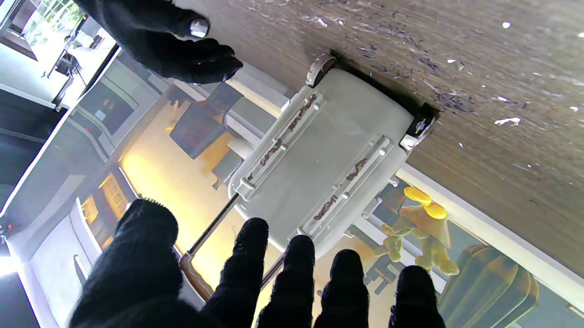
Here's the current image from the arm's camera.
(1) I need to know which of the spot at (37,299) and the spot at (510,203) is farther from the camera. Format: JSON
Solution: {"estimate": "spot at (37,299)"}
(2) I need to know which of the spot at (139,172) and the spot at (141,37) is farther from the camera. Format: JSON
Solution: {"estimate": "spot at (139,172)"}
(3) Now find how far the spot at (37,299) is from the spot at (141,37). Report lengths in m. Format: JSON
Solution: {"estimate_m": 1.051}
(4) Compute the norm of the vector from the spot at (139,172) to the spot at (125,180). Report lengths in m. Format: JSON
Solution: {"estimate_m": 0.059}
